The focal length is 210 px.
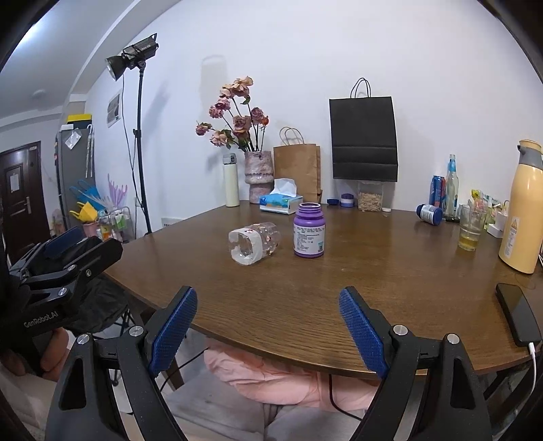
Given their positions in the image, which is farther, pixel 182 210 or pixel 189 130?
pixel 182 210

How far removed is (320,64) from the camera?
69.9 centimetres

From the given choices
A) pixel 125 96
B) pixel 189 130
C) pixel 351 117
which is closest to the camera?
pixel 351 117

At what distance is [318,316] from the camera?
0.24 meters

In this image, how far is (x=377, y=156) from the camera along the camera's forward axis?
63.9cm

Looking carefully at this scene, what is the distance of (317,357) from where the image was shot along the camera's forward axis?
17.9 cm

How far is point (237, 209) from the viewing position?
2.809ft

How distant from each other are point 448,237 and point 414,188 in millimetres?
361

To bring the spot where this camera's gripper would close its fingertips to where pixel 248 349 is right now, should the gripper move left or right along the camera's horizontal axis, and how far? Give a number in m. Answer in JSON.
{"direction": "left", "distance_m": 0.024}

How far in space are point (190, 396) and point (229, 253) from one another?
0.30 meters

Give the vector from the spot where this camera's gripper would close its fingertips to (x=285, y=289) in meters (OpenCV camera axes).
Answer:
(0.023, 0.052, 0.173)

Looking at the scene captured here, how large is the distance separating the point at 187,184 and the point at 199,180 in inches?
4.51

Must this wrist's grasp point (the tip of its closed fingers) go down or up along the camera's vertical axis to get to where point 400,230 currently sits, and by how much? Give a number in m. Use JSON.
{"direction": "up", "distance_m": 0.037}

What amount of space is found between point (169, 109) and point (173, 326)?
4.956 ft

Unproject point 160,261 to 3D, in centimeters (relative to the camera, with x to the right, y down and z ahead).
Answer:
(-23.6, 6.7, 40.7)

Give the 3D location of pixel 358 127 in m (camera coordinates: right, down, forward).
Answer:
(0.325, -0.379, 0.643)

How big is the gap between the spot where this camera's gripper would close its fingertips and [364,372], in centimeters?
13.6

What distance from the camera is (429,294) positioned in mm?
239

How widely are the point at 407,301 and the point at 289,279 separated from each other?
0.621 feet

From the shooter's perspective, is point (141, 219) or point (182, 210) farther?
point (141, 219)

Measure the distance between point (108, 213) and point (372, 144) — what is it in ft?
7.32

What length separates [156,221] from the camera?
4.968 ft

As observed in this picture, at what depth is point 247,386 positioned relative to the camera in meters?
0.26

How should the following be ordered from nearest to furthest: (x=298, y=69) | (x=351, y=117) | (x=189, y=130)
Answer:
1. (x=351, y=117)
2. (x=298, y=69)
3. (x=189, y=130)

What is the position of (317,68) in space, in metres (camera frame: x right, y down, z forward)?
(0.217, -0.737, 0.713)

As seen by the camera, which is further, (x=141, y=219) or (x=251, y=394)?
(x=141, y=219)

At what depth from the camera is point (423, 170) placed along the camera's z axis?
2.209 ft
